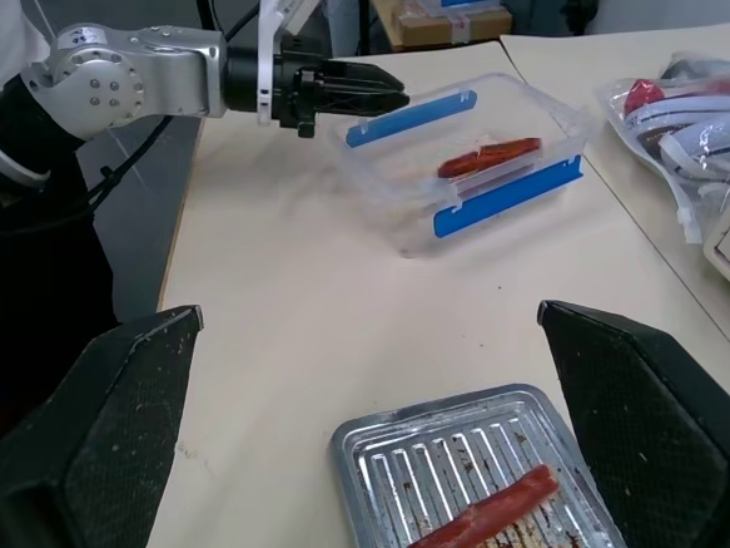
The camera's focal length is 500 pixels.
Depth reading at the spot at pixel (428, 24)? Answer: 49.4 in
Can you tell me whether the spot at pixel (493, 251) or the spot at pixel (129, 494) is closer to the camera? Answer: the spot at pixel (129, 494)
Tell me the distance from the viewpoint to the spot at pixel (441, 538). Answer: 9.4 in
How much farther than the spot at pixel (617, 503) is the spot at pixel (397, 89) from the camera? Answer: 12.3 in
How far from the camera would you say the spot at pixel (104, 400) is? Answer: 2.4 in
